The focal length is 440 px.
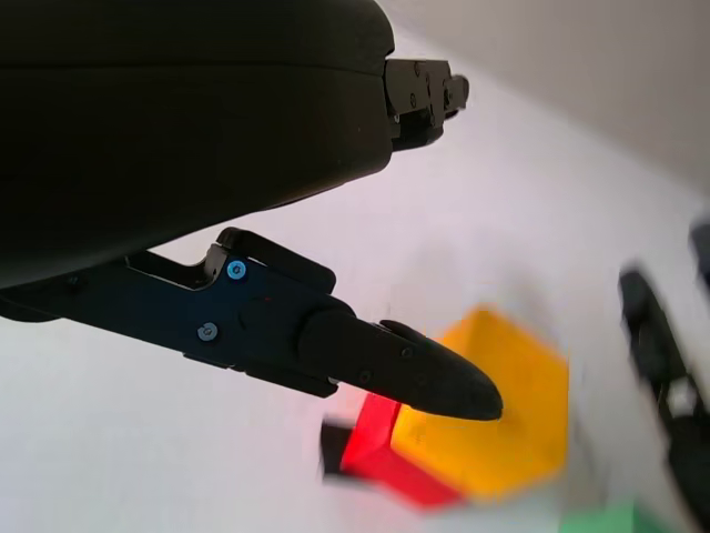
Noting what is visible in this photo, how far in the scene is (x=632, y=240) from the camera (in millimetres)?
407

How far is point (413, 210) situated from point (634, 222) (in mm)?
270

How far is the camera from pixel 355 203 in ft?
0.896

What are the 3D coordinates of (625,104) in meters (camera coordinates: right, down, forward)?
(0.288, -0.166, 0.456)

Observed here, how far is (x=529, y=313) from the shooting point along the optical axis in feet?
0.975

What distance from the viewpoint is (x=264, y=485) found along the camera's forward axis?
18.0cm

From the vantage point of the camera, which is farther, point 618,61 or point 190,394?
point 618,61

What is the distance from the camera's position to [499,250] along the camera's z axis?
0.314m

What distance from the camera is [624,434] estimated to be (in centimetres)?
28.1

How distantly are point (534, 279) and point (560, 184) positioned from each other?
12.4 cm

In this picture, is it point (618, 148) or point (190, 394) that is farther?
point (618, 148)

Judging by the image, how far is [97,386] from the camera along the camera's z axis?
17.1 cm

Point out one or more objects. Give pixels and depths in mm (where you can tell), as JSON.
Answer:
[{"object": "yellow block", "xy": [510, 413]}, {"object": "red block", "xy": [372, 444], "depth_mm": 175}]

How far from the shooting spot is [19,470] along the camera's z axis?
149mm

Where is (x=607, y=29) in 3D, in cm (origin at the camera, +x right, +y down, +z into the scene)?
(23.7, -21.7, 40.3)

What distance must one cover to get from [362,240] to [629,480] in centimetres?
21.8

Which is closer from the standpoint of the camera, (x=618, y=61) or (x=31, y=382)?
(x=31, y=382)

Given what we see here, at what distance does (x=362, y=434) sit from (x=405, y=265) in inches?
4.27
